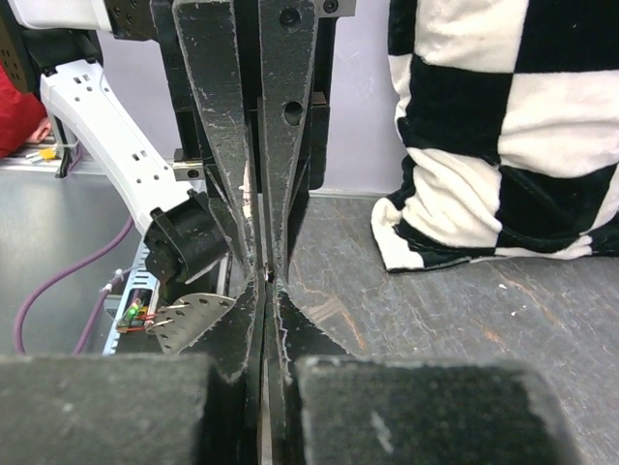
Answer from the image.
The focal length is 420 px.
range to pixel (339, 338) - 0.509 metres.
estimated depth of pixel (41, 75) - 0.401 metres.
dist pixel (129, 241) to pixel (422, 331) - 0.413 metres.
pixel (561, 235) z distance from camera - 0.612 metres.
